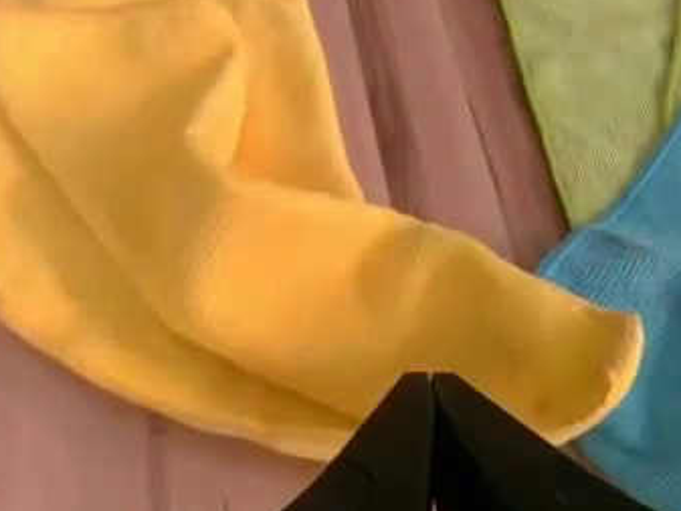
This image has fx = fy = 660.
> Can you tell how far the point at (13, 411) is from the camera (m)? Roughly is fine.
0.21
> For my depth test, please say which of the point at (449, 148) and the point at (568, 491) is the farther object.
point at (449, 148)
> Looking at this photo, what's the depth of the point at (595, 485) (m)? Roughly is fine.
0.06
